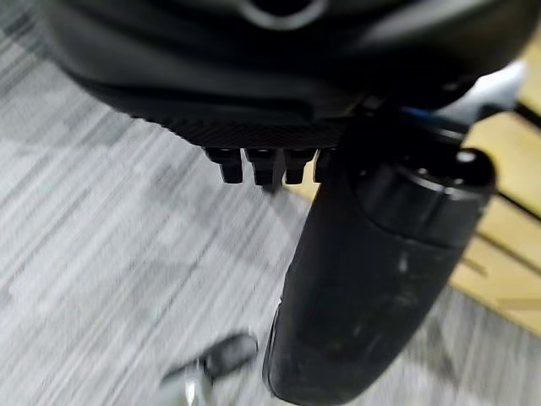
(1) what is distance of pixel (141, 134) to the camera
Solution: 69.8 centimeters.
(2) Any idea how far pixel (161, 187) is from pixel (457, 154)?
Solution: 70.6 centimeters.
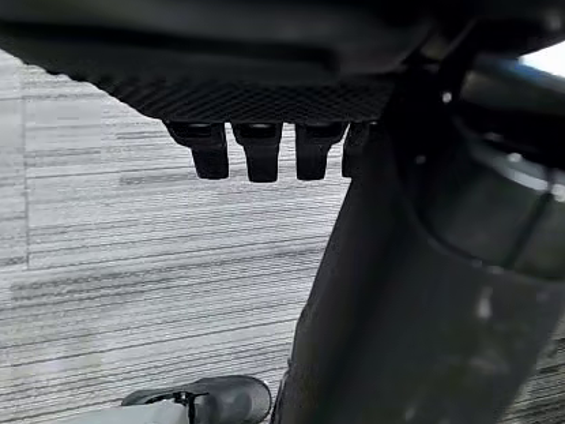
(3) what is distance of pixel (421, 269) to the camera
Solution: 4.9 centimeters.
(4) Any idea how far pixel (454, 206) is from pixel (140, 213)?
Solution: 60.5 centimeters.
